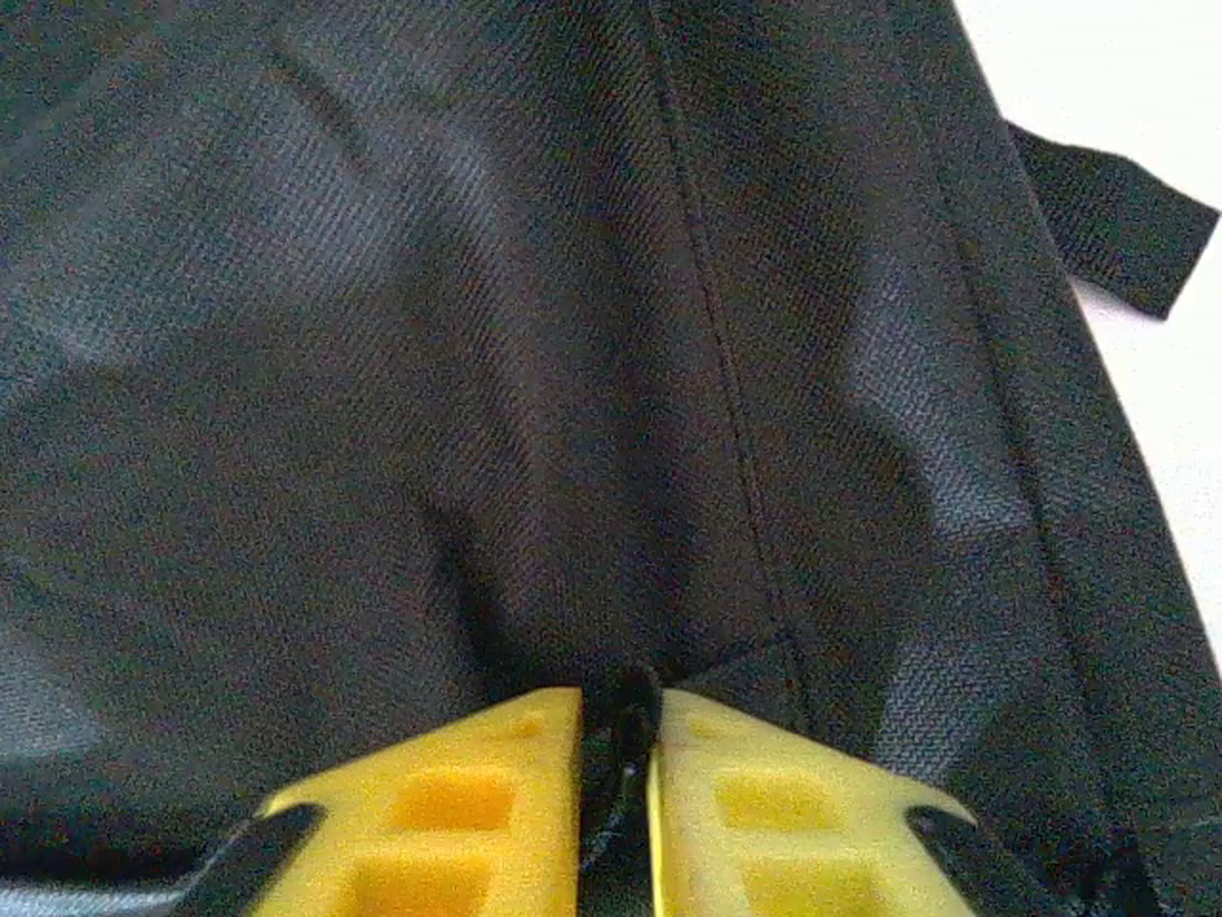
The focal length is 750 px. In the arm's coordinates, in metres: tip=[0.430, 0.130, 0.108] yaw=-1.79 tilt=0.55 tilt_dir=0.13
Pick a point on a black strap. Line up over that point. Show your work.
Black strap: pixel (1131, 234)
Spot straight below the gripper: (633, 703)
Offset right in the picture ≈ 0.095 m
Offset up in the picture ≈ 0.085 m
Picture right, in the arm's axes = (cos(yaw), sin(yaw)) = (cos(-1.79), sin(-1.79)) = (-0.217, -0.976)
Picture up, in the arm's axes = (-sin(yaw), cos(yaw)) = (0.976, -0.217)
Move = offset right × picture right + offset up × picture up = 0.095 × (-0.217, -0.976) + 0.085 × (0.976, -0.217) = (0.062, -0.111) m
Target = tip + move = (0.430, 0.130) + (0.062, -0.111) = (0.492, 0.019) m
Length of the move = √(0.062² + (-0.111)²) = 0.127 m
Lined up to begin with (within 0.02 m)? 0.127 ≥ 0.02, so no
